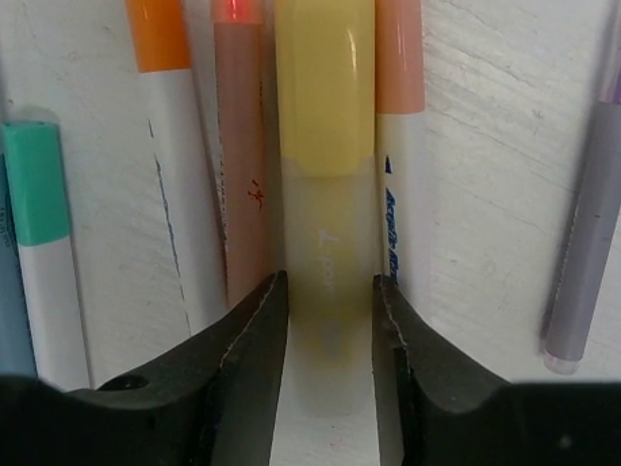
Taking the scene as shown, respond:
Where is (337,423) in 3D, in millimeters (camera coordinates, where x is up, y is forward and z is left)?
(-61, 170, -9)

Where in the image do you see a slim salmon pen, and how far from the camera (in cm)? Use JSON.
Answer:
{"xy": [241, 167], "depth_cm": 13.6}

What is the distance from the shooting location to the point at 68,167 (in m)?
0.14

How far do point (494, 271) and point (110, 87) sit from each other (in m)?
0.12

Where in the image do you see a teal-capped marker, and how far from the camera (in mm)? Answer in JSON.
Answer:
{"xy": [38, 187], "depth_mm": 137}

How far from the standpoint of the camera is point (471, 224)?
14.8 cm

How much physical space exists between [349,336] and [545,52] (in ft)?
0.30

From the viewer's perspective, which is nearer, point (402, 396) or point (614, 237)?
point (402, 396)

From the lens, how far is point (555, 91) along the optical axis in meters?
0.14

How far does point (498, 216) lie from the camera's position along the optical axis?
148 mm

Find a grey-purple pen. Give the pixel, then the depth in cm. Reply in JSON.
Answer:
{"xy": [602, 207], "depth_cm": 13.9}

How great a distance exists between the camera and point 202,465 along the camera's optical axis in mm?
68

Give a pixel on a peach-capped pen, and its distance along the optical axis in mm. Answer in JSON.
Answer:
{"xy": [398, 31], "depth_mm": 124}

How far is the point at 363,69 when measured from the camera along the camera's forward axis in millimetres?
118

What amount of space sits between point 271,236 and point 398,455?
7.9cm

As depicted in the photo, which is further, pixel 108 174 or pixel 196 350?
pixel 108 174

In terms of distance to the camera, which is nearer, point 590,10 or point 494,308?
point 590,10

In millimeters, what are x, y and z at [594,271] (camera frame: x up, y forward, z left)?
(-11, 146, -82)

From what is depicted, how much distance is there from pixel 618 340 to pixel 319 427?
0.327 ft

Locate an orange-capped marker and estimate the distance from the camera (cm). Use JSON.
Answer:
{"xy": [156, 18], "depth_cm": 12.4}

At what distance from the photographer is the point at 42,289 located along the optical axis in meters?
0.14

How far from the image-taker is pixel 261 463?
0.11 m
